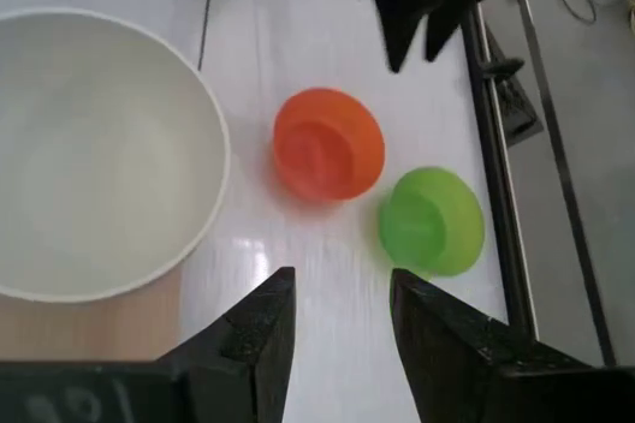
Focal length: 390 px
To line up with the white bowl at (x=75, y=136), the gripper must shift left.
Aligning the fingers with the white bowl, as seen in the wrist camera, takes a vertical move of 18 mm up.
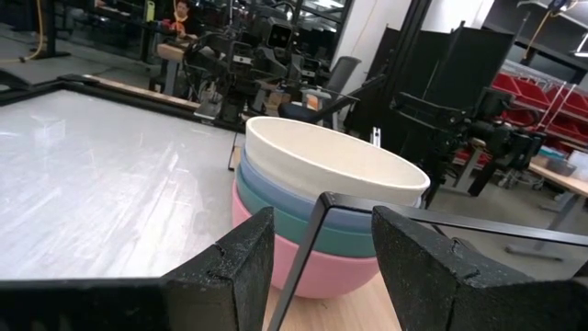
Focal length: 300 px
To line up with the teal bowl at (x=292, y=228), the gripper must shift left.
Aligning the fingers with the teal bowl, as seen in the wrist camera, takes a vertical move of 58 mm down.
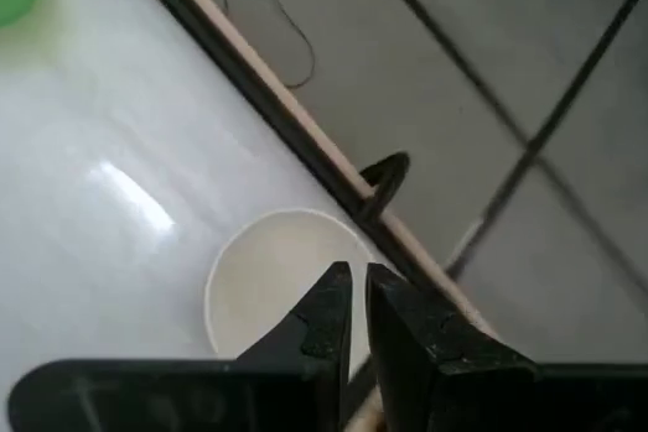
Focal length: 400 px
To line up with the white bowl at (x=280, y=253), the gripper must shift left.
